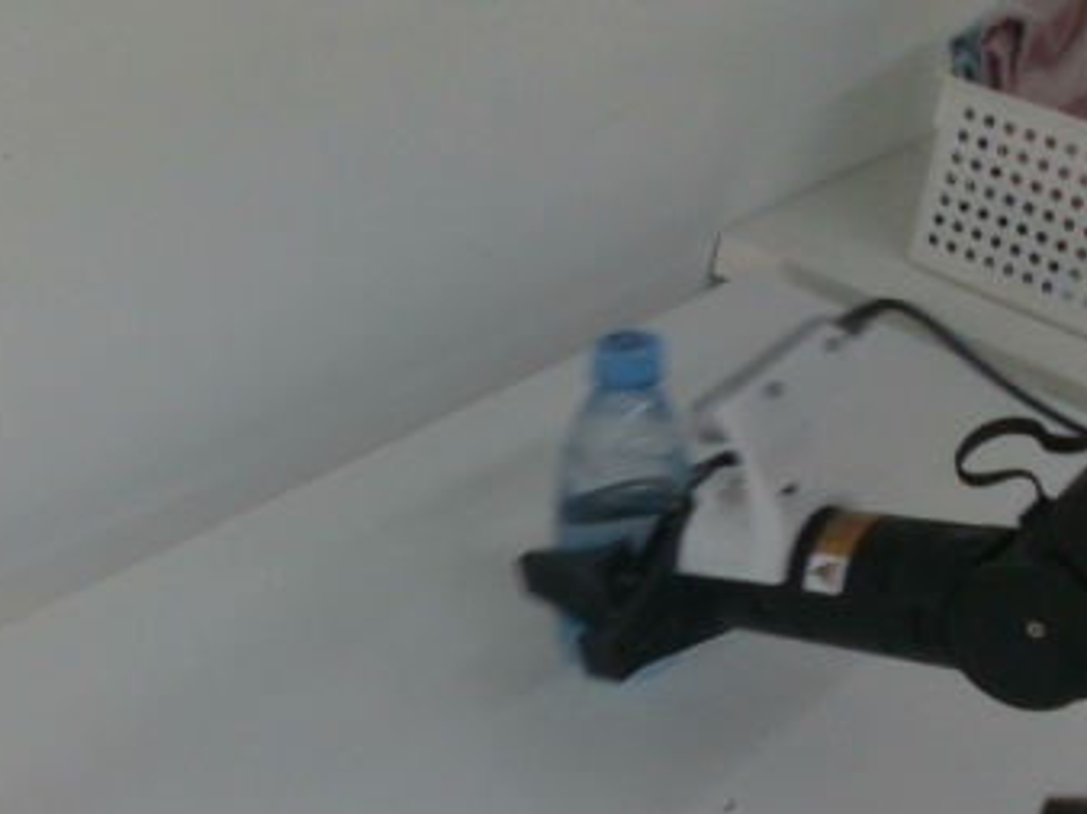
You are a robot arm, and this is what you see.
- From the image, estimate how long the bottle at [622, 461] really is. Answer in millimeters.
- 92 mm
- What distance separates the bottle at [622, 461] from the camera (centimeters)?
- 64.5 cm
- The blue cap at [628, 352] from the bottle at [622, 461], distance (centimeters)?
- 4.9 cm
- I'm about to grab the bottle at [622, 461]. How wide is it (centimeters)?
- 5.0 cm
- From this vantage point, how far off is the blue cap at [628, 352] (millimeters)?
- 645 mm
